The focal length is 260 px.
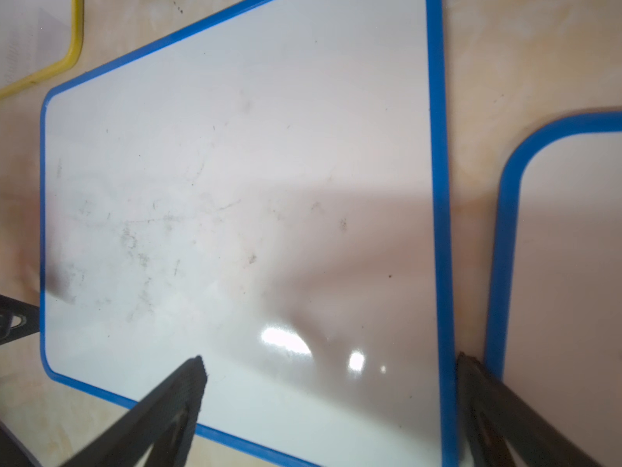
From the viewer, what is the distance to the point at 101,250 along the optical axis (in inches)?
8.08

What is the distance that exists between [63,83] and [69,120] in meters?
0.03

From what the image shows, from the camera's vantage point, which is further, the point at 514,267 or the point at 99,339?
the point at 99,339

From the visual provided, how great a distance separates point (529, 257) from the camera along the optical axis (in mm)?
88

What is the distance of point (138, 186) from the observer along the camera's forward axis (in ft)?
0.61

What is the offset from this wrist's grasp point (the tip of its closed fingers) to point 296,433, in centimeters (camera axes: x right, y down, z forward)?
(-1.3, 4.3, 3.6)

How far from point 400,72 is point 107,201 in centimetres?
21.5

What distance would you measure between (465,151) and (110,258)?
0.24 m

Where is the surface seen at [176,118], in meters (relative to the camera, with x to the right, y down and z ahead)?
(-0.084, -0.068, 0.168)

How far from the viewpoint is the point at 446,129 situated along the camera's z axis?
0.10 meters

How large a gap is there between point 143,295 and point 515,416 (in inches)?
7.97

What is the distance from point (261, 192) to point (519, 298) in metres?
0.12

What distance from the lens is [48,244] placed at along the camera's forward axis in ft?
0.80

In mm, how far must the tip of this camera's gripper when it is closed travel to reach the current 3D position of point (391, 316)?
36

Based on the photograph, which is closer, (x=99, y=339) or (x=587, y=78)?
(x=587, y=78)

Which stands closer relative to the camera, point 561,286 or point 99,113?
point 561,286

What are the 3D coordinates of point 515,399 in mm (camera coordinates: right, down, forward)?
(55, 41, 68)

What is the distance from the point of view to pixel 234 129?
0.15 m

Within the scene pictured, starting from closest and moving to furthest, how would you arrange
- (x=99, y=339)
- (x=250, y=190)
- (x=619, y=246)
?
(x=619, y=246) < (x=250, y=190) < (x=99, y=339)

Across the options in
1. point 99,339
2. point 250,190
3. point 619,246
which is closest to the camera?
point 619,246

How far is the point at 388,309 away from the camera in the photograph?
11.1 centimetres

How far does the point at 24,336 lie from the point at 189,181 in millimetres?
229

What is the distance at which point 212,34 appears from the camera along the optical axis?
0.15m

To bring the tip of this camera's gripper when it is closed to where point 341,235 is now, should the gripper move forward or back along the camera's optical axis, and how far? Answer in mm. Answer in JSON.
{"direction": "forward", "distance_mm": 23}

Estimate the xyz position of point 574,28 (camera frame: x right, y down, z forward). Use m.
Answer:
(0.089, -0.064, 0.082)

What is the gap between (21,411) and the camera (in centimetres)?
26.9

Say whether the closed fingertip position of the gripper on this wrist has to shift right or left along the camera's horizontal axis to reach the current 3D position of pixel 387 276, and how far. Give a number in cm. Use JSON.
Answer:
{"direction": "right", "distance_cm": 2.7}
